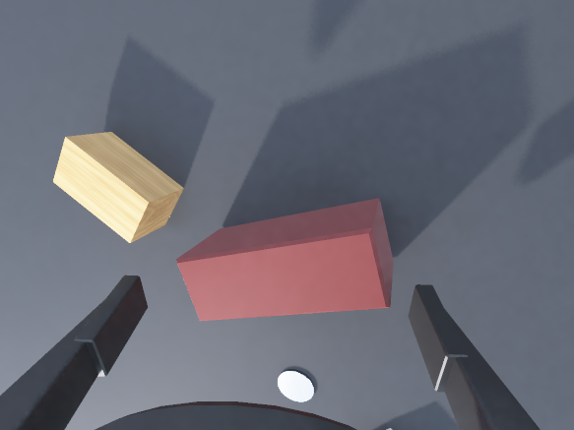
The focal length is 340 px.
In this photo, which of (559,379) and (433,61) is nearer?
(433,61)

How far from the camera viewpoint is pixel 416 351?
16.9 centimetres

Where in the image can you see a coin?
(295, 385)

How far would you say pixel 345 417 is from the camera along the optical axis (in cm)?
19.7

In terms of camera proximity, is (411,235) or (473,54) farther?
(411,235)

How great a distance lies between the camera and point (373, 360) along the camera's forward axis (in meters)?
0.179

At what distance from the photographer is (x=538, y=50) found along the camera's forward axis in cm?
11.8

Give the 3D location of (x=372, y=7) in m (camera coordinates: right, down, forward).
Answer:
(0.033, -0.079, 0.130)

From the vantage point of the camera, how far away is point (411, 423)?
184 mm

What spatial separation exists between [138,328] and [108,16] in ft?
0.615

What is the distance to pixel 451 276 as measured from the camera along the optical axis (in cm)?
15.2

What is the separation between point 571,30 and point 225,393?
0.253 m

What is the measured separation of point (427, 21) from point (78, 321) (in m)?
0.286

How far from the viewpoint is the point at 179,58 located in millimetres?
161

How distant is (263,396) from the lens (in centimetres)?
21.3

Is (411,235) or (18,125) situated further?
(18,125)

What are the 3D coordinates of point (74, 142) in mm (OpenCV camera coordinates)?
(-102, -35, 161)

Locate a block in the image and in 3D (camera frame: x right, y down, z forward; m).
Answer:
(293, 265), at (0.003, 0.019, 0.127)

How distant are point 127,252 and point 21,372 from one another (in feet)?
0.666
